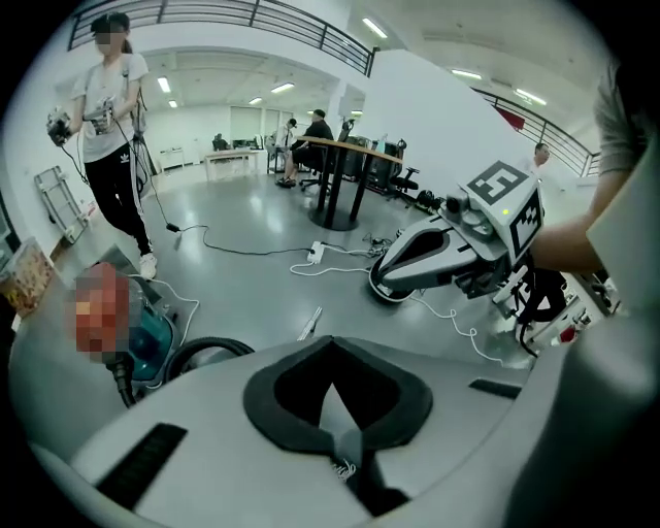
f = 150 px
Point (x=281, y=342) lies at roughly 0.653 metres from the camera.
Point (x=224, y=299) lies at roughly 0.748 metres from the camera.
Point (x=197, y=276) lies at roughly 0.806 metres from the camera.
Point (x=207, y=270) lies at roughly 0.861 metres from the camera.
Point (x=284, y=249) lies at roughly 1.164 metres from the camera.
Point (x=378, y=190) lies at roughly 3.172 metres from the camera.
